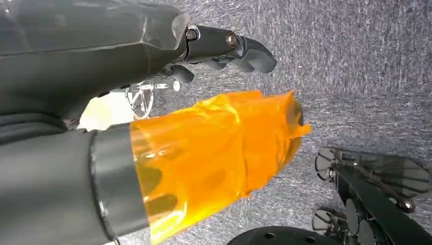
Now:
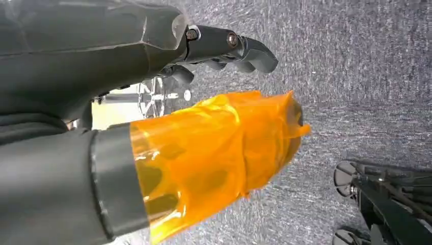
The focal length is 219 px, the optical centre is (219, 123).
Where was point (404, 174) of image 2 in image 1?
[375, 159]
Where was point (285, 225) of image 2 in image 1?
[270, 209]
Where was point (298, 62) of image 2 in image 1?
[286, 57]
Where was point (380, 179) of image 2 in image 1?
[355, 163]
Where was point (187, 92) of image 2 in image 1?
[176, 83]
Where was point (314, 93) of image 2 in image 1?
[299, 86]
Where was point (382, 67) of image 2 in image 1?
[360, 63]
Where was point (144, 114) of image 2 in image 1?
[132, 104]
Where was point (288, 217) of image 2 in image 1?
[273, 201]
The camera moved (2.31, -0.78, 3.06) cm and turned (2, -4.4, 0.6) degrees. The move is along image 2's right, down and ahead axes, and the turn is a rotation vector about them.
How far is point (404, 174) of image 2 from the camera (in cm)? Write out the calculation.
Same point in image 1: (375, 159)
Lens distortion: small
Without the rotation = (375, 159) rotated by (-2, 4.4, -0.6) degrees = (403, 168)
Shift in y = 168 - 174 = -6 px, too small to triangulate
Depth by eye ≈ 43.8 cm
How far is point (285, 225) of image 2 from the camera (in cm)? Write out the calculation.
Same point in image 1: (270, 209)
Lens distortion: small
Without the rotation = (270, 209) rotated by (-2, 4.4, -0.6) degrees = (290, 219)
Shift in y = 219 - 225 = -6 px, too small to triangulate
Depth by eye ≈ 69.1 cm
